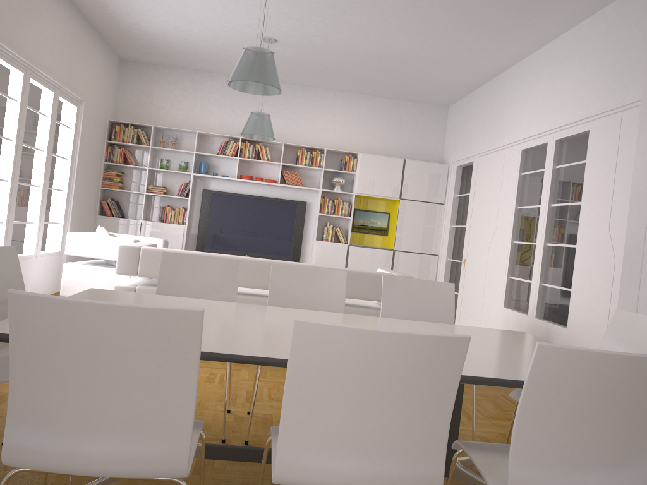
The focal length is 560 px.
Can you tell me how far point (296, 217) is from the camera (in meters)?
9.00

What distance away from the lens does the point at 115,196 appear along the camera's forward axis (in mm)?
8776

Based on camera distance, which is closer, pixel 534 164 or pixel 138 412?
pixel 138 412

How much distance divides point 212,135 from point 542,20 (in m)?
5.12

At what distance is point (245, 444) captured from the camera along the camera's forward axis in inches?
115

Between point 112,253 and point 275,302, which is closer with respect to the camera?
point 275,302

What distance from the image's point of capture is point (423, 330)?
9.21ft

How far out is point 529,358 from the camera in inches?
93.8

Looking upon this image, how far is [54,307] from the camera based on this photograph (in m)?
1.35

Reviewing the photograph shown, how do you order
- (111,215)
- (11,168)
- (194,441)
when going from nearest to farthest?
(194,441) → (11,168) → (111,215)

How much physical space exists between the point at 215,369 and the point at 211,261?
1.27m

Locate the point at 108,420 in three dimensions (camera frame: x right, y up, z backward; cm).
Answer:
(-55, -49, -144)

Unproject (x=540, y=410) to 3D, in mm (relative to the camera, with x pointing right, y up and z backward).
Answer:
(605, -500, -1561)

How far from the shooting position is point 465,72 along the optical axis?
7477 millimetres

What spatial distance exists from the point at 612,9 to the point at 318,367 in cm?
498

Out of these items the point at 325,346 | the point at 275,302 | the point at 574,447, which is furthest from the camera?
the point at 275,302

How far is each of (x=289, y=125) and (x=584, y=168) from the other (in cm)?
504

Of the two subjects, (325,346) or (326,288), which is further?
(326,288)

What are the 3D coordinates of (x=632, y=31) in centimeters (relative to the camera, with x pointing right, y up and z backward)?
(258, 166, -468)

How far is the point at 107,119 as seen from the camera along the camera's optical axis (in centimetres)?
847

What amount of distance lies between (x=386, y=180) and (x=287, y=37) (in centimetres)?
293

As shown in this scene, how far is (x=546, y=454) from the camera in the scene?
1.58 m

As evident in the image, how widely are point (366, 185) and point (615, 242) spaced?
4698 millimetres
